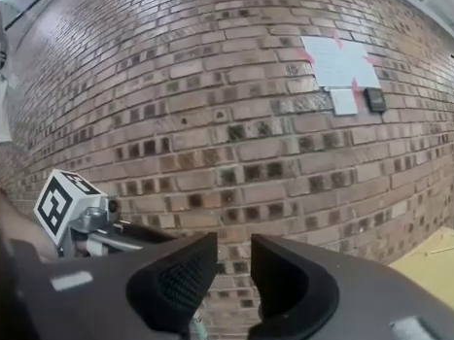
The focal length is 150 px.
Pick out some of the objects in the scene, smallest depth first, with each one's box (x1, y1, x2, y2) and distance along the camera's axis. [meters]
- white paper sheet: [330, 88, 358, 116], 0.392 m
- white paper sheet: [301, 37, 353, 88], 0.398 m

